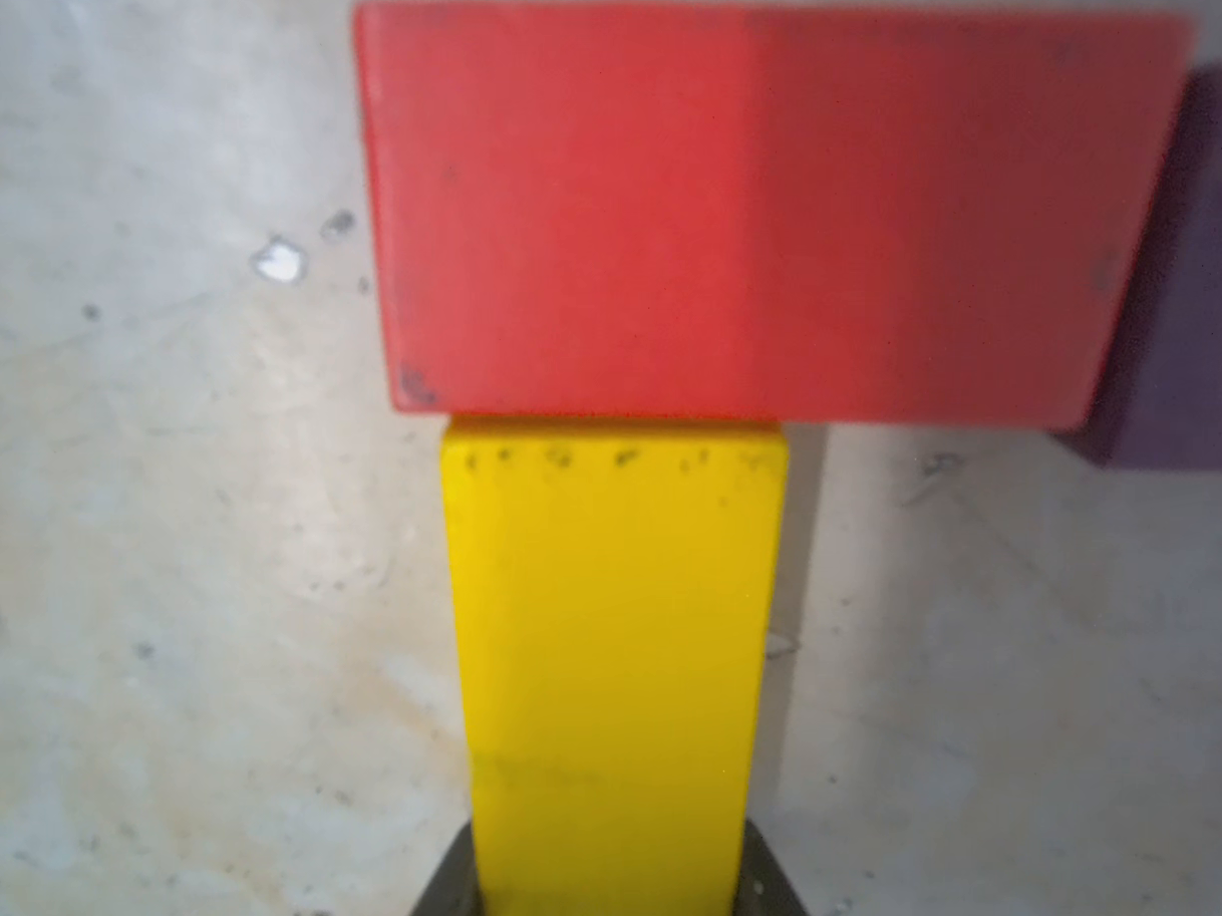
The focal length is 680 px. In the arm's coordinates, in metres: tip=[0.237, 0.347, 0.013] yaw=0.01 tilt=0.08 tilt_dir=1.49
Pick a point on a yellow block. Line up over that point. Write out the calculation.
Yellow block: at (614, 527)
Spot straight below the gripper: (617, 825)
Error right in the image: about -0.001 m
Error up in the image: about 0.053 m
Image right, in the arm's axes = (cos(yaw), sin(yaw)) = (cos(0.01), sin(0.01)) = (1.000, 0.010)
Image up, in the arm's axes = (-sin(yaw), cos(yaw)) = (-0.010, 1.000)
Move = error right * image right + error up * image up = -0.001 * (1.000, 0.010) + 0.053 * (-0.010, 1.000) = (-0.002, 0.053) m
Target = tip + move = (0.237, 0.347) + (-0.002, 0.053) = (0.235, 0.400) m
Length of the move = sqrt((-0.002)^2 + 0.053^2) = 0.053 m
Lined up before the move (within 0.02 m)? 0.053 >= 0.02, so no
